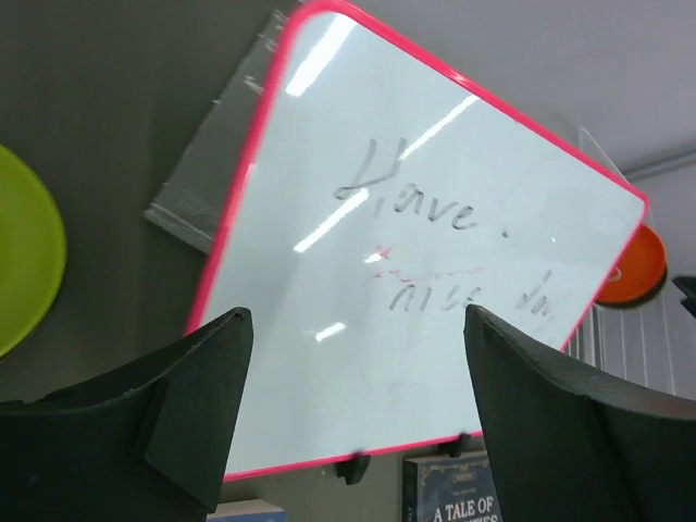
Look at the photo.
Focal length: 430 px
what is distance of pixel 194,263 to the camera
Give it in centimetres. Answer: 32.8cm
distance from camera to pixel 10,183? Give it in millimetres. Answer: 246mm
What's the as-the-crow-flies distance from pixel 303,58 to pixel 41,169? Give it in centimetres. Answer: 20.2cm
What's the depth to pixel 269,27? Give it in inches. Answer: 16.1in
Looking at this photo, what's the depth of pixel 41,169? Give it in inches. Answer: 10.8in
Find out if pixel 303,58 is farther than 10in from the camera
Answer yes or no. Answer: no
